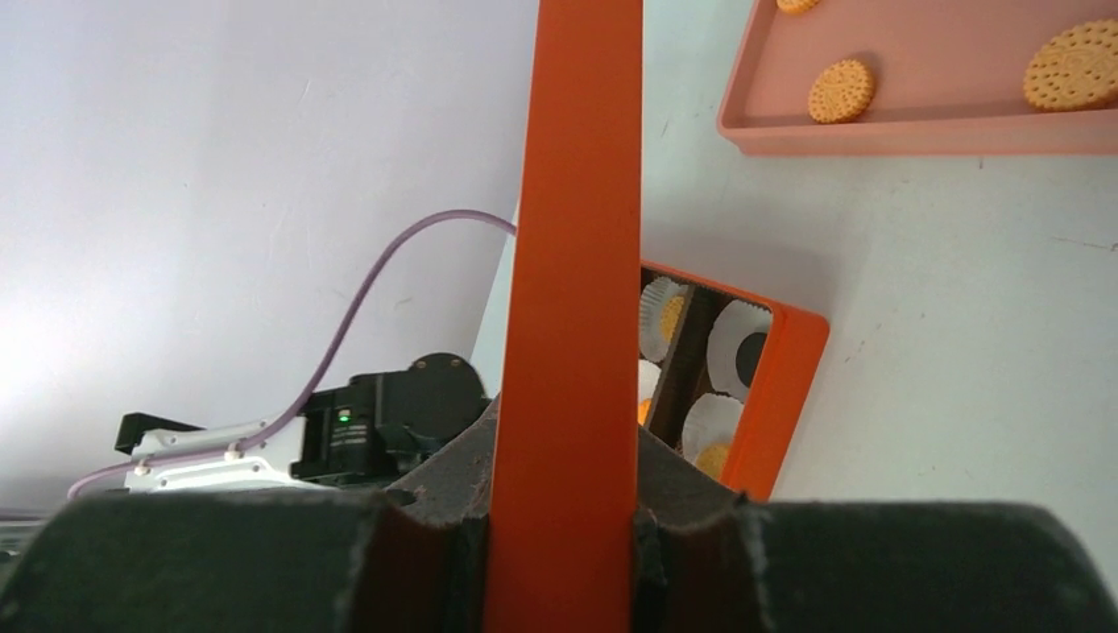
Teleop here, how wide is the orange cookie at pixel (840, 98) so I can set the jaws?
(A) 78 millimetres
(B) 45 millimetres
(B) 45 millimetres
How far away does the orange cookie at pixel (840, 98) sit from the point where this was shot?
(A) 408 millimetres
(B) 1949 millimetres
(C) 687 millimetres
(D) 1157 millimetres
(A) 408 millimetres
